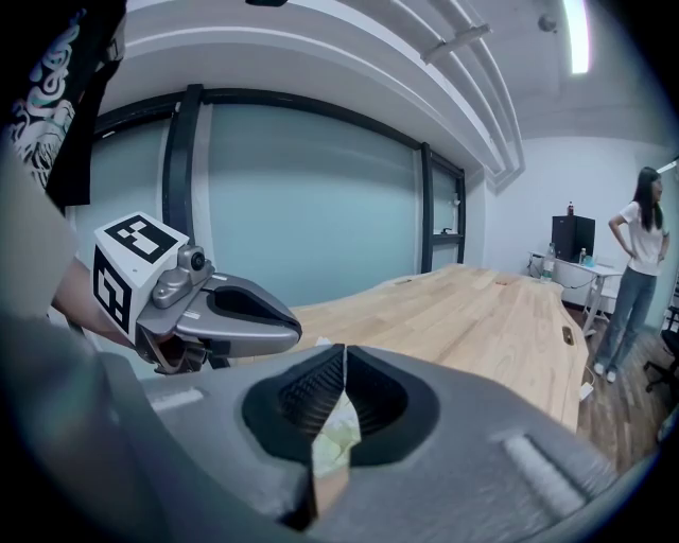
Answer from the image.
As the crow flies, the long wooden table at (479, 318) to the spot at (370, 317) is 33.5 cm.
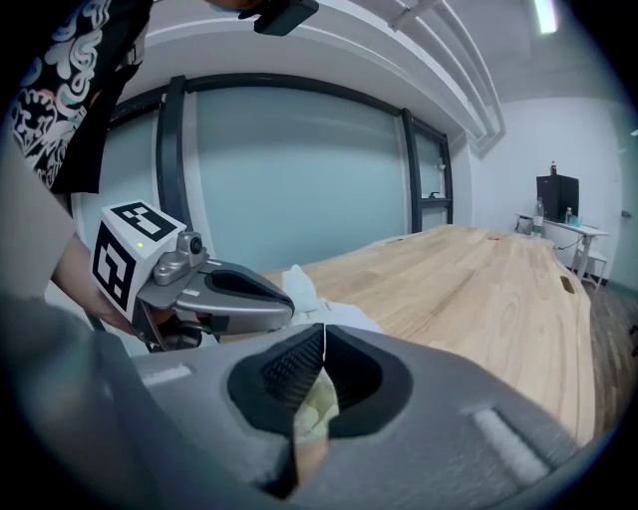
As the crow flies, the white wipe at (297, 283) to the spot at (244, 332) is 8.5 cm.
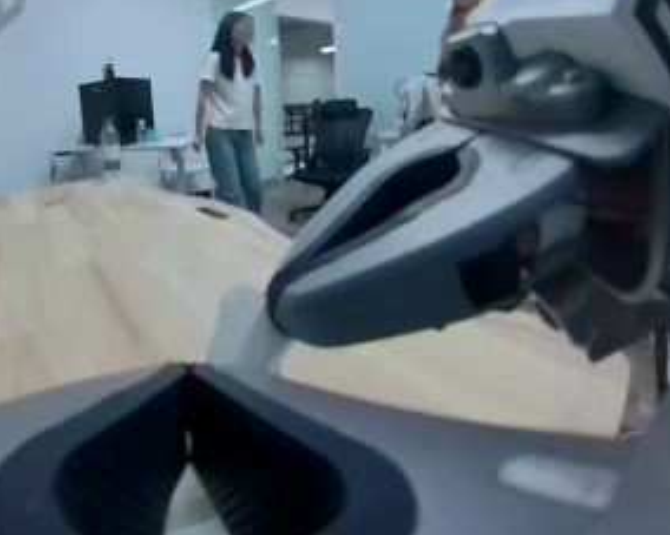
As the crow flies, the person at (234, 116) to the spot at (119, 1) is 187.5 cm.
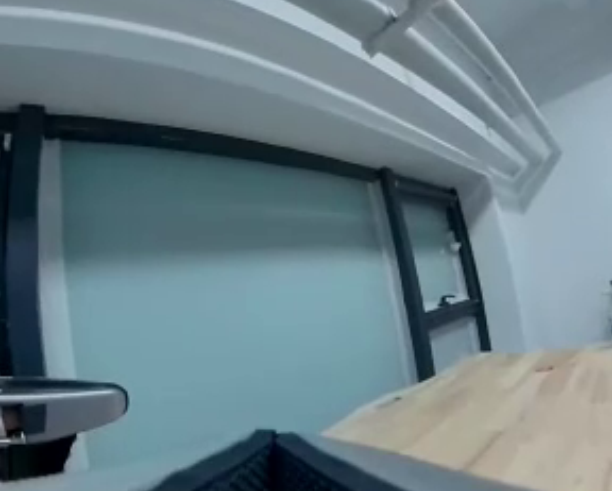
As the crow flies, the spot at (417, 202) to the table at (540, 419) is 174.5 cm.
